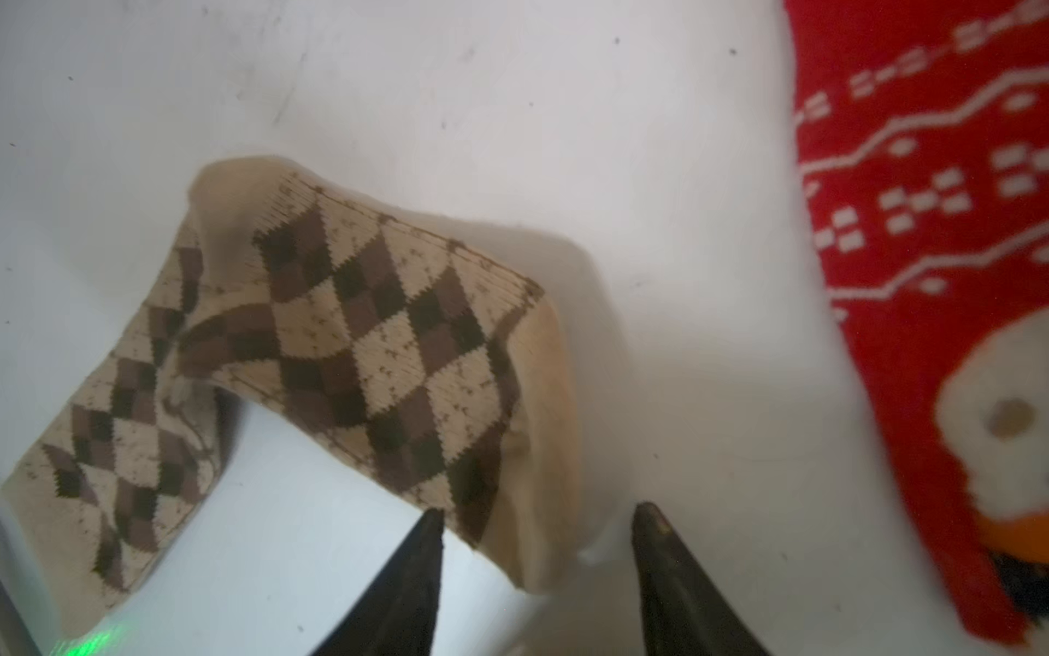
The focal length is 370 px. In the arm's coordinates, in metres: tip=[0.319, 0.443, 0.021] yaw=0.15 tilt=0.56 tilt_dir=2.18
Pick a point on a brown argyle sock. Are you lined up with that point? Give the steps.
Brown argyle sock: at (311, 306)
Going straight down, the gripper lands at: (529, 530)
Gap right in the picture ≈ -0.079 m
Gap up in the picture ≈ 0.057 m
Picture right, in the arm's axes = (cos(yaw), sin(yaw)) = (cos(0.15), sin(0.15)) = (0.989, 0.149)
Picture up, in the arm's axes = (-sin(yaw), cos(yaw)) = (-0.149, 0.989)
Move = gap right * picture right + gap up * picture up = -0.079 * (0.989, 0.149) + 0.057 * (-0.149, 0.989) = (-0.087, 0.045) m
New position = tip + move = (0.319, 0.443) + (-0.087, 0.045) = (0.232, 0.488) m
Distance to move = sqrt((-0.087)^2 + 0.045^2) = 0.098 m
Lined up (within 0.02 m)? 0.098 >= 0.02, so no
